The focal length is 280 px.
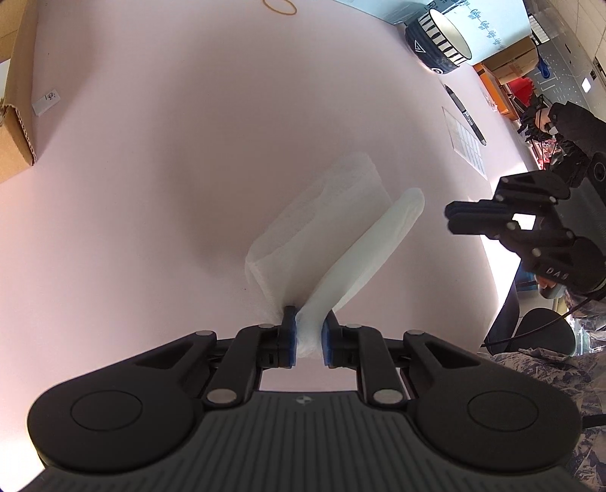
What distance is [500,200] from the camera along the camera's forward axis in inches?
7.23

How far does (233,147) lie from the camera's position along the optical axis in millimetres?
166

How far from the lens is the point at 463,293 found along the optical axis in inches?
11.05

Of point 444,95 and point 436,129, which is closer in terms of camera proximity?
point 436,129

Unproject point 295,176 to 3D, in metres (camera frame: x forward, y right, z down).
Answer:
(0.187, -0.005, -0.047)

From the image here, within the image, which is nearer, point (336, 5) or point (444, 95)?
point (336, 5)

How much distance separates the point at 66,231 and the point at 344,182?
185 millimetres

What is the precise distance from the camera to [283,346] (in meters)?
0.10

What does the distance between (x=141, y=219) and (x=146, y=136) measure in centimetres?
5.1

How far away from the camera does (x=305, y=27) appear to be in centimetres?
23.9

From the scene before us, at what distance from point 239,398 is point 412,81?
16.66 inches

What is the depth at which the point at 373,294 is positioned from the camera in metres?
0.20

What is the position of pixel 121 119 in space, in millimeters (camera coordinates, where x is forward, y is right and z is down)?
(129, -107, -74)

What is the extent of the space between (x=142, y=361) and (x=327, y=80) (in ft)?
0.84

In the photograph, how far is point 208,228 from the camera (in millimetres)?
148

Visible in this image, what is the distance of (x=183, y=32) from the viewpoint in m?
0.16

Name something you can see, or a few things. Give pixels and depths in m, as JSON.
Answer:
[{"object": "white bag", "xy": [333, 235], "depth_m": 0.184}, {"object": "pink table", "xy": [171, 151], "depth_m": 0.143}]
